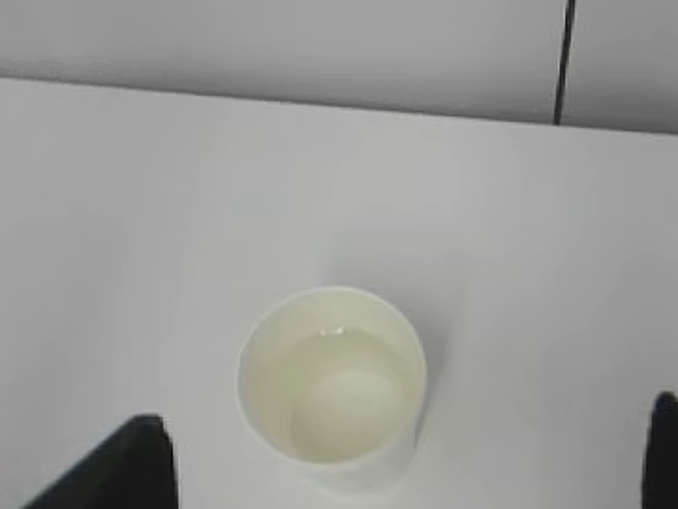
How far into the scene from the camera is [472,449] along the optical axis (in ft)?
1.368

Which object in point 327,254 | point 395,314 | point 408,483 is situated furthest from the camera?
point 327,254

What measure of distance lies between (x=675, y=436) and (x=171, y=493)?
0.063 meters

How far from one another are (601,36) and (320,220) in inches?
6.72

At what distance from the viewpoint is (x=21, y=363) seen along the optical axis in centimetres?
47.3

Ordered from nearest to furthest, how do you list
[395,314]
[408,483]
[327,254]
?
[395,314] → [408,483] → [327,254]

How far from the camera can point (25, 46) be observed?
55.3cm

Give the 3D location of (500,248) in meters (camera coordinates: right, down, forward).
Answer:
(0.082, -0.003, 0.464)

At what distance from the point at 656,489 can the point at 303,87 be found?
17.60 inches

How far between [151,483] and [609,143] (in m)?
0.421

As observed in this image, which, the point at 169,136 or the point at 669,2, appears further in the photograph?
the point at 169,136

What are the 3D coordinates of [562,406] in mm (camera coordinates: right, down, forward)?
(104, 71, 420)

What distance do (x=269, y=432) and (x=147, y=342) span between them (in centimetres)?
11.7

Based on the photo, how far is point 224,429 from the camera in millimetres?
440

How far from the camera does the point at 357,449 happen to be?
420 mm

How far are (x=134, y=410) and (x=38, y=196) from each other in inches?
5.64

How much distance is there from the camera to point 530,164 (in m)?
0.487

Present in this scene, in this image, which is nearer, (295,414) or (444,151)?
(295,414)

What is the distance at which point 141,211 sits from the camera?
507 millimetres

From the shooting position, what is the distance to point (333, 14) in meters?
0.476

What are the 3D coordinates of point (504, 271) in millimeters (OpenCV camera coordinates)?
(83, 8, 458)

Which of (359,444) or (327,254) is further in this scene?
(327,254)

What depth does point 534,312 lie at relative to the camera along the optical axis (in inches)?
17.53
